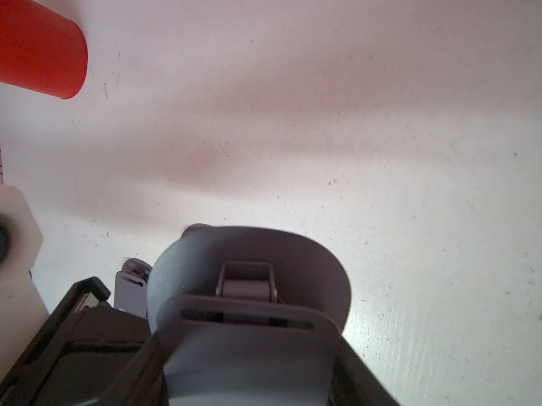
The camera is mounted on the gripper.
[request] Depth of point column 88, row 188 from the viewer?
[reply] Roughly 34.2 centimetres.
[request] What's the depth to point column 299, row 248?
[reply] 9.6 centimetres.
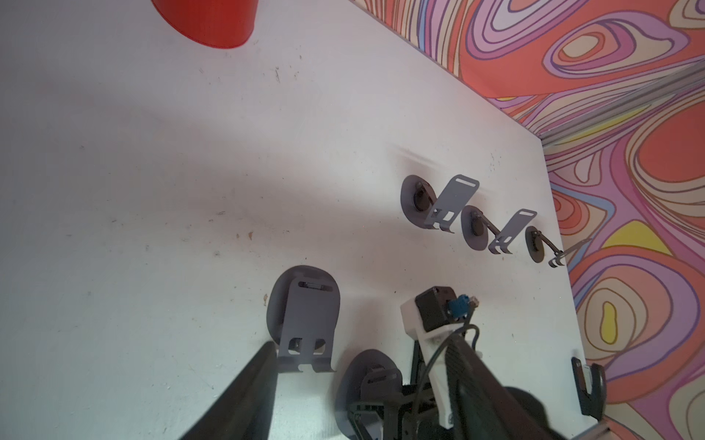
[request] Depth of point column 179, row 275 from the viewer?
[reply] Roughly 22.0 centimetres.
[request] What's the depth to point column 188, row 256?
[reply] 22.7 centimetres.
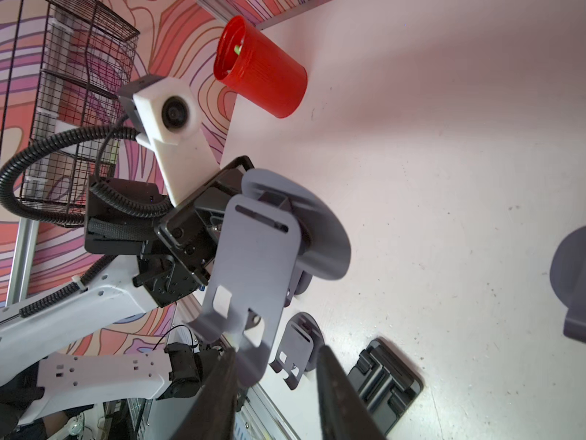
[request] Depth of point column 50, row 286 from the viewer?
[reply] Roughly 56.0 centimetres.
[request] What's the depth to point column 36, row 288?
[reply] 54.2 centimetres.
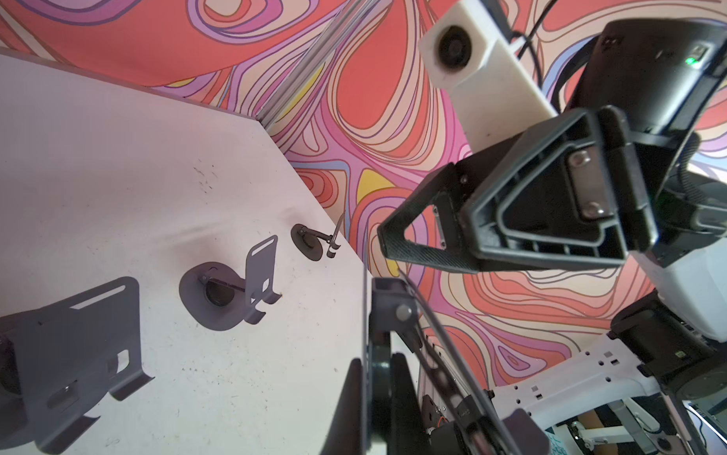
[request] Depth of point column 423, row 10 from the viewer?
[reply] Roughly 61.5 centimetres.
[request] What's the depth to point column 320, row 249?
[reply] 56.9 centimetres.
